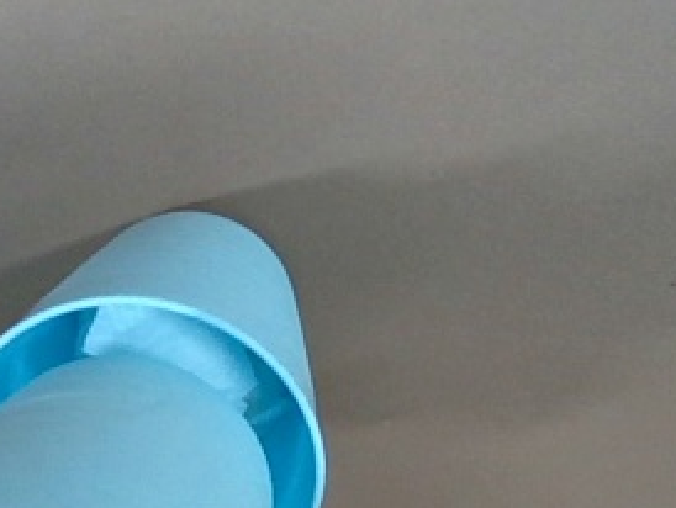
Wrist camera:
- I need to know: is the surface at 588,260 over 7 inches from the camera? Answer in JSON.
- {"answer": true}
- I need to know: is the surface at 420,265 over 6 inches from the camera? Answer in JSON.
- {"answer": true}
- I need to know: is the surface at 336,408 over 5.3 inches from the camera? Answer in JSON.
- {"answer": true}
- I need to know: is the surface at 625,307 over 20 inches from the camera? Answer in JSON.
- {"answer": false}
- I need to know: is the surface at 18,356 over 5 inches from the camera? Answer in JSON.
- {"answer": true}
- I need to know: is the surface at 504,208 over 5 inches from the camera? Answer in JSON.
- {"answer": true}
